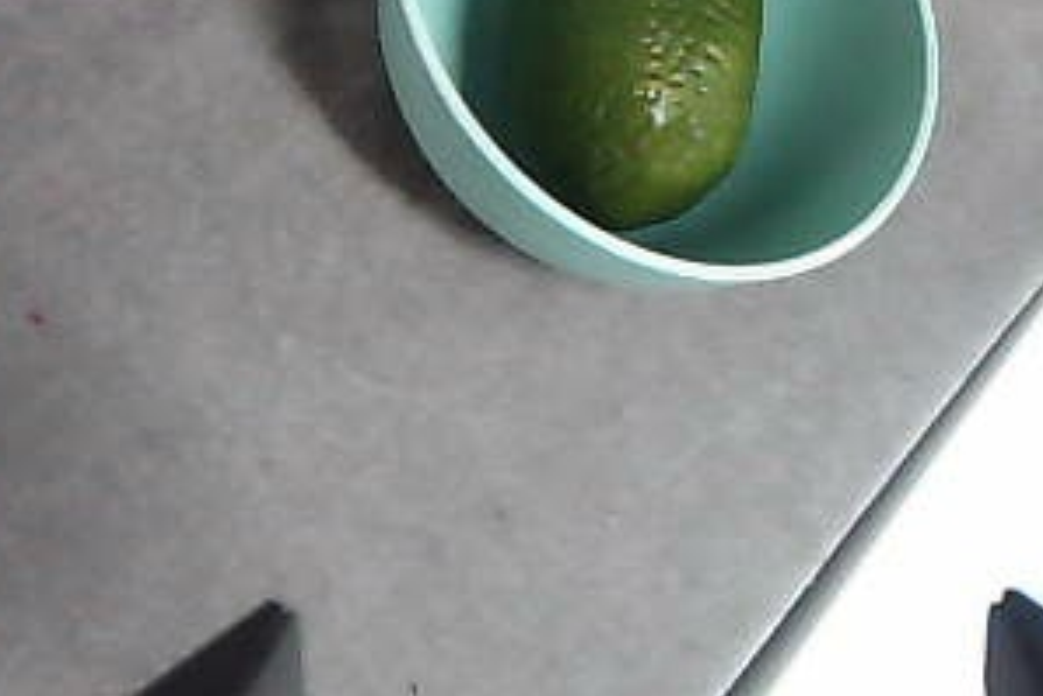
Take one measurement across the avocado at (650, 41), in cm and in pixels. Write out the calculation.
Real size ≈ 5.2 cm
Opposite edges: (505, 41), (757, 41)
Size in the image = 757 - 505 = 252 px
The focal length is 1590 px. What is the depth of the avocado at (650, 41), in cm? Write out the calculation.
Depth = focal length · real size / size in the image = 1590 · 5.2 / 252 = 32.8 cm
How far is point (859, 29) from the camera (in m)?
0.348
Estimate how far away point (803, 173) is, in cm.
34.0
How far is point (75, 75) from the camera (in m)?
0.307
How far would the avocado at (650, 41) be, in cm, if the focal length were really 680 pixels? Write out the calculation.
Depth = focal length · real size / size in the image = 680 · 5.2 / 252 = 14.0 cm
